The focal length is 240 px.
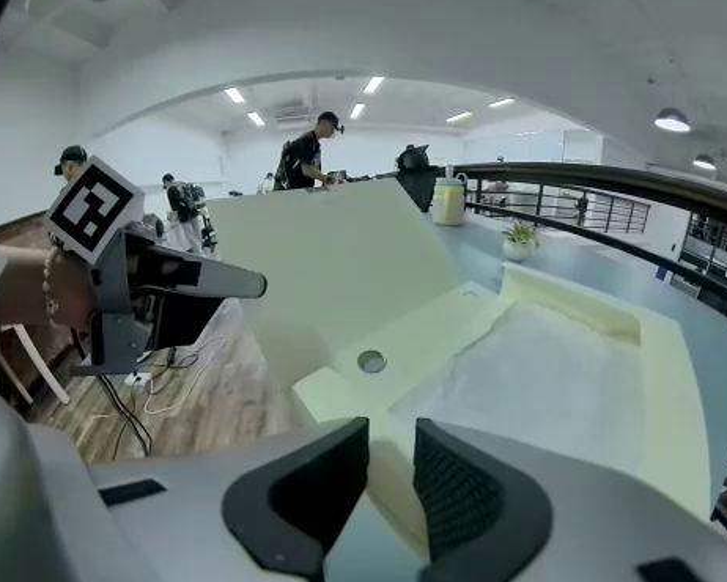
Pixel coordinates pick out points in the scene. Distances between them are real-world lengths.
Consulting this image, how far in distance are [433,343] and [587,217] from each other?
596.9 centimetres

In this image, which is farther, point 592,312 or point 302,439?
point 592,312

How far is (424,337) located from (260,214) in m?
0.257

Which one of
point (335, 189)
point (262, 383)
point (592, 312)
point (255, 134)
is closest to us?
point (592, 312)

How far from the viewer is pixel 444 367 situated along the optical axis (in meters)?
0.210

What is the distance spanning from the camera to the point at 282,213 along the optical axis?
1.022ft

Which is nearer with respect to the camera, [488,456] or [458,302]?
[488,456]

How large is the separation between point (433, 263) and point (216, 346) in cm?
178.6

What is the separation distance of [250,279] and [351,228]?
6.85 inches

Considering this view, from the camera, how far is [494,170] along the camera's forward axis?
1.000 meters

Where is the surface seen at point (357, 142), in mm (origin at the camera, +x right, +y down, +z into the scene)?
(-228, -3962, 5816)

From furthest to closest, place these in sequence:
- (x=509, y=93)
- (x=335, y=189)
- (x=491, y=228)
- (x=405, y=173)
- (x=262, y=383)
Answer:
(x=509, y=93), (x=405, y=173), (x=262, y=383), (x=491, y=228), (x=335, y=189)

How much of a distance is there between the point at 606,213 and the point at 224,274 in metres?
6.587

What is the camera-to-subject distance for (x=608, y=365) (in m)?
0.160

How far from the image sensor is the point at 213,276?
18.2 cm

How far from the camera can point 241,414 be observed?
110.2cm

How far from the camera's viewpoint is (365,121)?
567.6cm

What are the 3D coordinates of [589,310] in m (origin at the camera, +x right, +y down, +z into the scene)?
(0.276, 0.022, 0.214)

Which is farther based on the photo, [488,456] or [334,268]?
[334,268]

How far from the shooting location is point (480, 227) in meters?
0.775

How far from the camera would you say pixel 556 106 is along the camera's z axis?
2.333 m

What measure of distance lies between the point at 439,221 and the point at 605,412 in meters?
0.784

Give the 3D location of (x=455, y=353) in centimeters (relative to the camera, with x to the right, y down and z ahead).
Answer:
(9.4, 6.4, 22.6)
